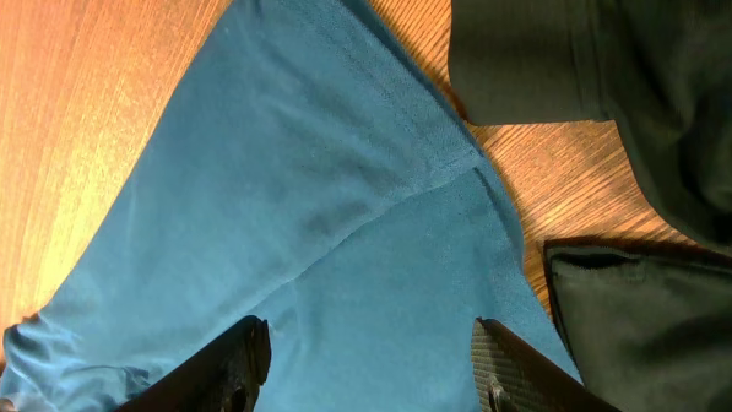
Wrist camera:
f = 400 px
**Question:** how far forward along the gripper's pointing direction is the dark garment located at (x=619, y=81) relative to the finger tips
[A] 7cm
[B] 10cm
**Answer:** B

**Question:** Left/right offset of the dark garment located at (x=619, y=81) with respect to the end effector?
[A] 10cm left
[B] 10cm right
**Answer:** B

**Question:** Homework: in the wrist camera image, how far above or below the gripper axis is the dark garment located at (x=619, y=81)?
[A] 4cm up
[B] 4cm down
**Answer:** A

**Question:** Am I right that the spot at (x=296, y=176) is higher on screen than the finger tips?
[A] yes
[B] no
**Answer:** A

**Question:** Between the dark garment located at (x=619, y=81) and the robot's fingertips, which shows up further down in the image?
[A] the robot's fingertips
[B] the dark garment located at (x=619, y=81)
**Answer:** A

